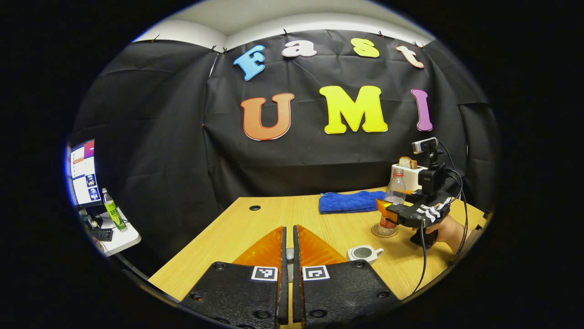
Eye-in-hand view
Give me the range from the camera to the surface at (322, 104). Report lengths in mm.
667
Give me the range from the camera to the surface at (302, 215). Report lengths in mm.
525
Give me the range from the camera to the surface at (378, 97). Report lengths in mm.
599
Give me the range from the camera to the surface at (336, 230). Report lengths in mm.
401
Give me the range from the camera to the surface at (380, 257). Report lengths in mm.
234
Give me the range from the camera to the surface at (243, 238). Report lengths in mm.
371
